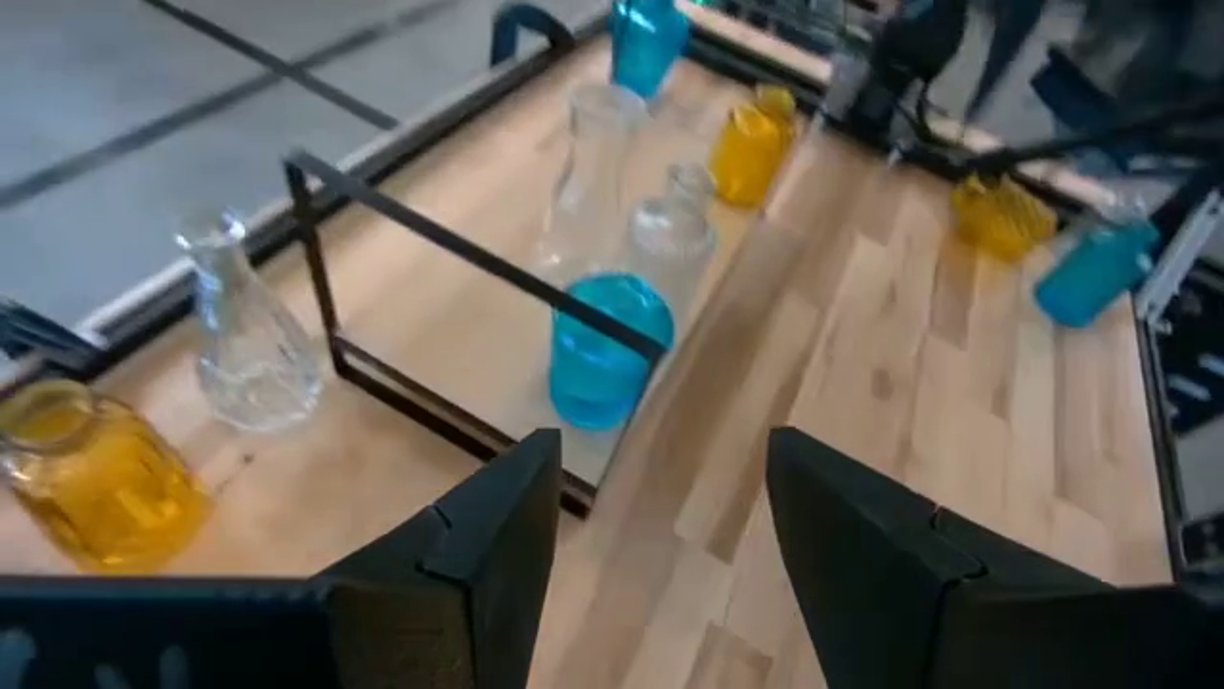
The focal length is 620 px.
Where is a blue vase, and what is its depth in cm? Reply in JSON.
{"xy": [635, 56], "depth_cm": 70.9}
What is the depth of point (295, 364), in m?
0.386
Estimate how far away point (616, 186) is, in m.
0.408
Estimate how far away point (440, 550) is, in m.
0.064
